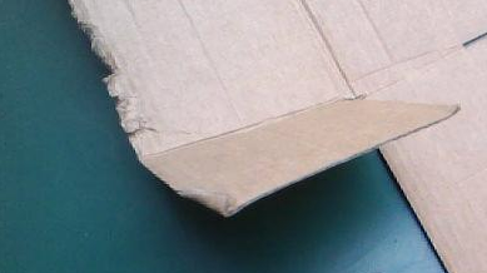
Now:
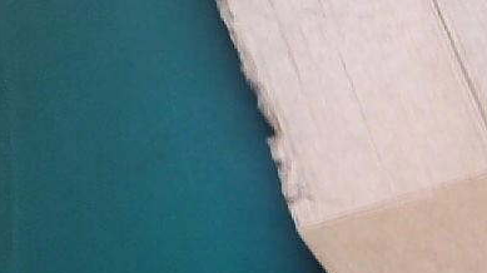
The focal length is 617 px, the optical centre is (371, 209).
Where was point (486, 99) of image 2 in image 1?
[329, 30]
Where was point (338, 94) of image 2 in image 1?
[181, 33]
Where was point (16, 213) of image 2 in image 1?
out of view
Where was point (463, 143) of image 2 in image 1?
[310, 72]
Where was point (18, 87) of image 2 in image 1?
out of view
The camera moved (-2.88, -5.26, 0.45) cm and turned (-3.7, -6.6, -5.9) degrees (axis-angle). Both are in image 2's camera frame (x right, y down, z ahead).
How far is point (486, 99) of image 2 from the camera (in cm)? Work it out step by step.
In image 1: (329, 30)
Lens distortion: small
With the camera's turn undone = (329, 30) rotated by (3.7, 6.6, 5.9) degrees = (421, -14)
Parallax in y = -14 - 99 = -113 px
Pixels from centre = -14 - 209 = -223 px
Depth = (focal length · move down - pixels from centre · move ahead) / parallax = (617 · (-5.26) - (-223) · 0.45) / (-113) = (-3245.42 - (-100.35)) / (-113) = -3145.07 / (-113) = 27.8 cm
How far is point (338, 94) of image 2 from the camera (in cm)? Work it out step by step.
In image 1: (181, 33)
Lens distortion: small
With the camera's turn undone = (181, 33) rotated by (3.7, 6.6, 5.9) degrees = (274, -21)
Parallax in y = -21 - 94 = -115 px
Pixels from centre = -21 - 209 = -230 px
Depth = (focal length · move down - pixels from centre · move ahead) / parallax = (617 · (-5.26) - (-230) · 0.45) / (-115) = (-3245.42 - (-103.5)) / (-115) = -3141.92 / (-115) = 27.3 cm
